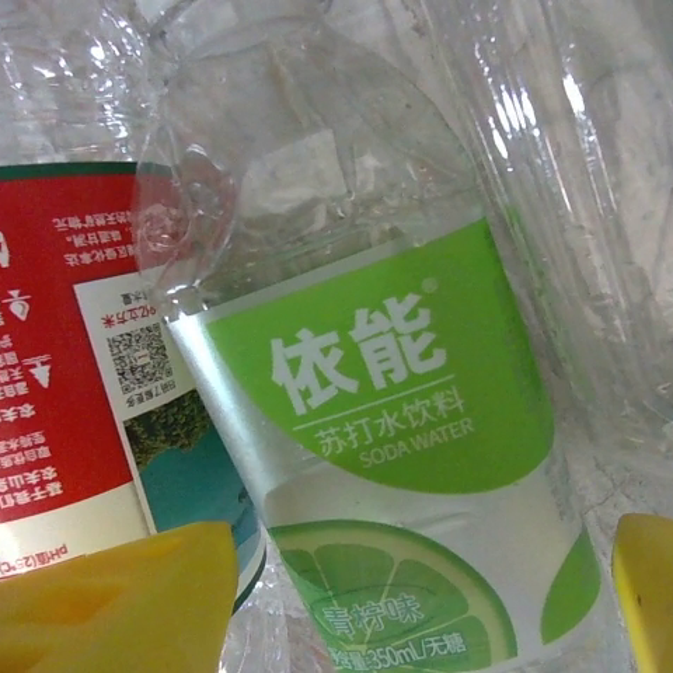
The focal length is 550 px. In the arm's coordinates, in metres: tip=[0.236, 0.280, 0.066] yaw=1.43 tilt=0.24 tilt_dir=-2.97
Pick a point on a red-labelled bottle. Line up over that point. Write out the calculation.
Red-labelled bottle: at (38, 351)
Where the gripper would land: (424, 544)
Gap right in the picture ≈ -0.060 m
Gap up in the picture ≈ 0.035 m
Picture right, in the arm's axes = (cos(yaw), sin(yaw)) = (cos(1.43), sin(1.43)) = (0.140, 0.990)
Picture up, in the arm's axes = (-sin(yaw), cos(yaw)) = (-0.990, 0.140)
Move = gap right × picture right + gap up × picture up = -0.060 × (0.140, 0.990) + 0.035 × (-0.990, 0.140) = (-0.043, -0.054) m
Goal = tip + move = (0.236, 0.280) + (-0.043, -0.054) = (0.193, 0.226) m
Distance to move = √((-0.043)² + (-0.054)²) = 0.069 m
Already lined up (within 0.02 m)? 0.069 ≥ 0.02, so no
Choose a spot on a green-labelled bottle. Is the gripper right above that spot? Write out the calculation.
Green-labelled bottle: at (389, 407)
Where the gripper would land: (424, 544)
Gap right in the picture ≈ -0.005 m
Gap up in the picture ≈ 0.027 m
Picture right, in the arm's axes = (cos(yaw), sin(yaw)) = (cos(1.43), sin(1.43)) = (0.140, 0.990)
Picture up, in the arm's axes = (-sin(yaw), cos(yaw)) = (-0.990, 0.140)
Move = gap right × picture right + gap up × picture up = -0.005 × (0.140, 0.990) + 0.027 × (-0.990, 0.140) = (-0.027, -0.001) m
Goal = tip + move = (0.236, 0.280) + (-0.027, -0.001) = (0.209, 0.279) m
Distance to move = √((-0.027)² + (-0.001)²) = 0.027 m
Lined up (within 0.02 m)? 0.027 ≥ 0.02, so no
